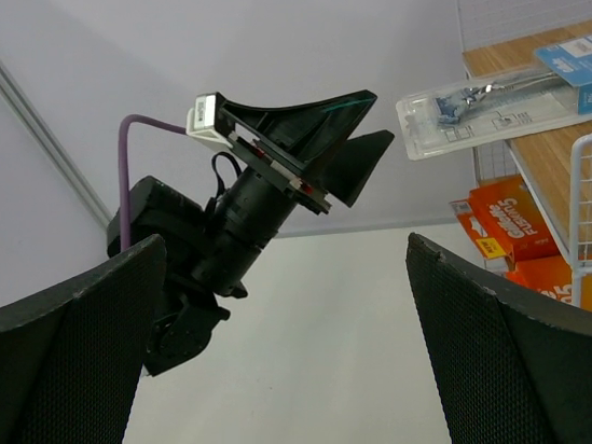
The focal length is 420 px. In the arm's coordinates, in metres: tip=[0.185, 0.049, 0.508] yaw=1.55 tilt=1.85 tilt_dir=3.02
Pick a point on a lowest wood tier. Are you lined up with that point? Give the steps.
Lowest wood tier: at (542, 153)
Where the gripper would land if lowered straight down: below the image
Gap right in the image ≈ 0.149 m
Gap up in the image ≈ 0.127 m
Image right, in the arm's axes = (cos(yaw), sin(yaw)) = (cos(1.55), sin(1.55)) = (0.021, 1.000)
Image up, in the arm's axes = (-sin(yaw), cos(yaw)) = (-1.000, 0.021)
Move = gap right * image right + gap up * image up = 0.149 * (0.021, 1.000) + 0.127 * (-1.000, 0.021) = (-0.124, 0.152) m
Goal = tip + move = (0.185, 0.049) + (-0.124, 0.152) = (0.061, 0.201) m
Length of the move = sqrt((-0.124)^2 + 0.152^2) = 0.196 m
Lined up (within 0.02 m)? 0.196 >= 0.02, so no
